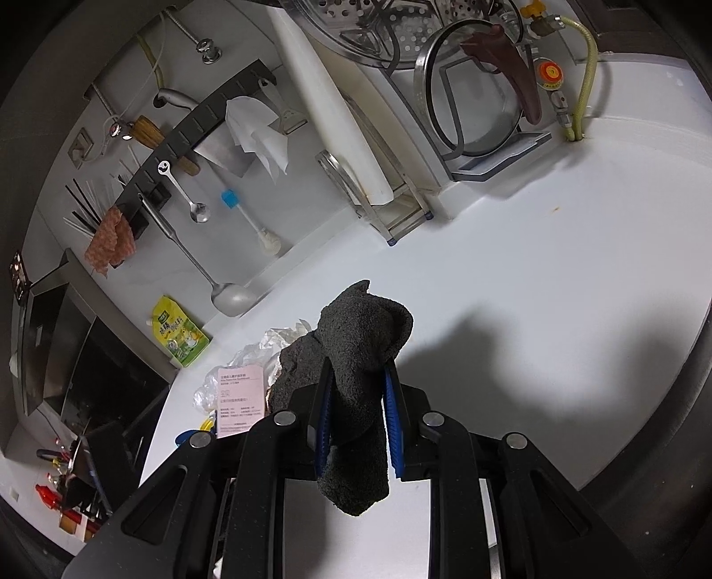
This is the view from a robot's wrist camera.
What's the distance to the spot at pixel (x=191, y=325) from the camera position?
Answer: 61.0cm
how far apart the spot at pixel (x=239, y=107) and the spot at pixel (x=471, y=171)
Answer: 41.5cm
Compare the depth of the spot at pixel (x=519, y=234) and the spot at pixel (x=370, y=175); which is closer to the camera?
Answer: the spot at pixel (x=519, y=234)
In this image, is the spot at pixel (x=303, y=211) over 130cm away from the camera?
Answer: no
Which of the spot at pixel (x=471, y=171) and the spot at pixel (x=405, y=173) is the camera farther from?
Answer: the spot at pixel (x=405, y=173)
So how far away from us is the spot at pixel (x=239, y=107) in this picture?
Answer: 37.1cm
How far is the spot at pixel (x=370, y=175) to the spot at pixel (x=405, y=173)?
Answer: 8.9cm
